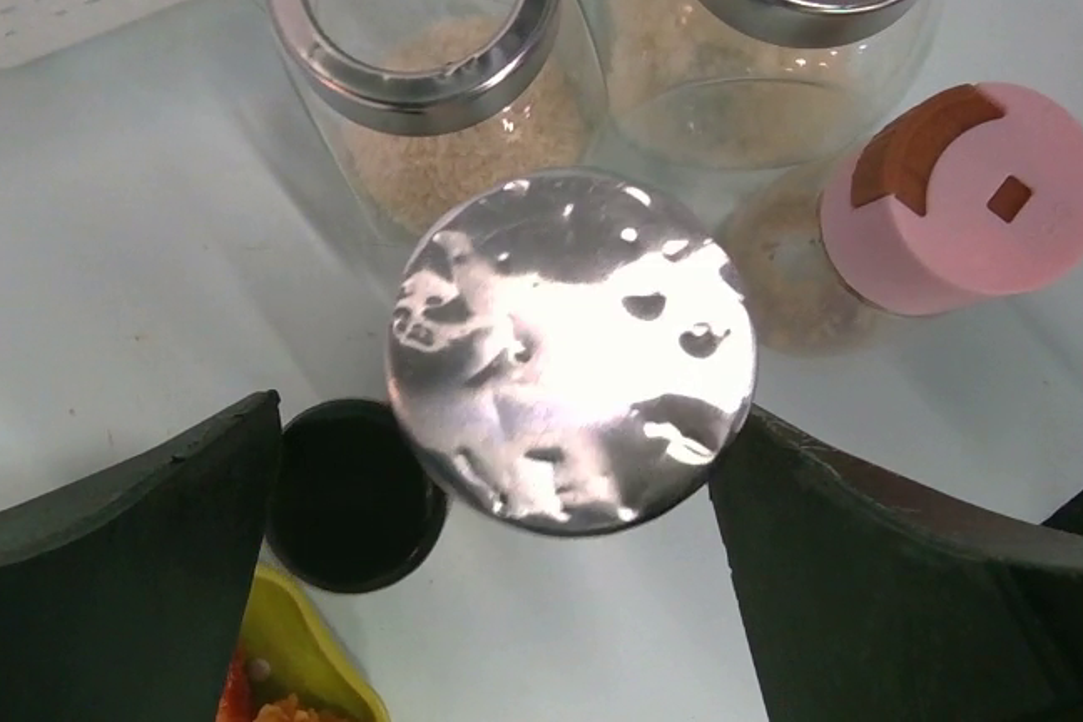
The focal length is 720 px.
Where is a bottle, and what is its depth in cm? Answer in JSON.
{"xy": [943, 221], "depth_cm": 15.1}
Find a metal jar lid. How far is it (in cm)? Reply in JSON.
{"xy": [574, 361], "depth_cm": 10.7}
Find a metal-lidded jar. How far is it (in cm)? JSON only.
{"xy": [427, 10], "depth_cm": 16.7}
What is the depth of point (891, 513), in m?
0.085
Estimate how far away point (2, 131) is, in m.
0.272
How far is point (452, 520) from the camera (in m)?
0.251
